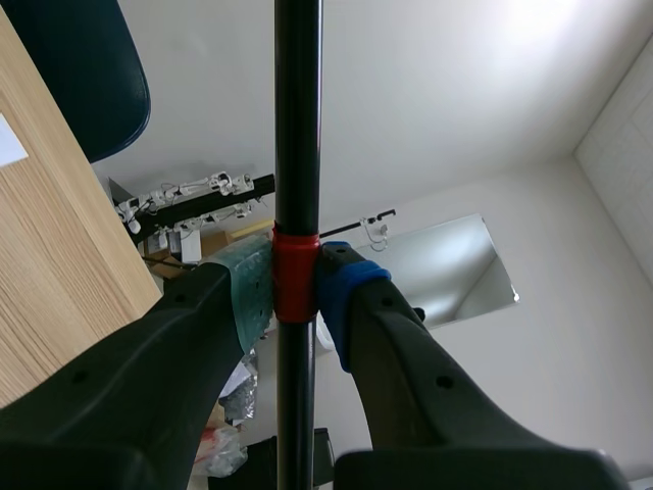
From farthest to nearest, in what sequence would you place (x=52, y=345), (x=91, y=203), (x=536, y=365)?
(x=536, y=365) > (x=91, y=203) > (x=52, y=345)

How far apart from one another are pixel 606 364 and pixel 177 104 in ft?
7.398

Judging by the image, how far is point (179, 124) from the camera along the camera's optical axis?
58.92 inches

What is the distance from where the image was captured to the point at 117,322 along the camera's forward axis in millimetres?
449

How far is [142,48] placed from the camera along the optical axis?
3.950ft

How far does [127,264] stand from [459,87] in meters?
1.523

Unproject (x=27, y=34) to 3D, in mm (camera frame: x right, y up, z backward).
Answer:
(-360, 245, -464)

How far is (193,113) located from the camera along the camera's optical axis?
1466 millimetres

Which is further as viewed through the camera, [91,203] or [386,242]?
[386,242]

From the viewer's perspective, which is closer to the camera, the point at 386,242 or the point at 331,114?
the point at 331,114

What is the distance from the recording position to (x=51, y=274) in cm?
36.9

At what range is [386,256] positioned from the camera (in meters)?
2.362

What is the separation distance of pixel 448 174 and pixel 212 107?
1313mm

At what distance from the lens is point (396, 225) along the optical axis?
2363 mm

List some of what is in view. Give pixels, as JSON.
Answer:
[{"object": "rod", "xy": [297, 123]}]

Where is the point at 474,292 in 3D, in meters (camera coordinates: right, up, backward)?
(0.816, -0.287, -2.291)

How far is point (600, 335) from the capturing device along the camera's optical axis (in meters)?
1.978

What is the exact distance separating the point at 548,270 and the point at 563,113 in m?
0.796
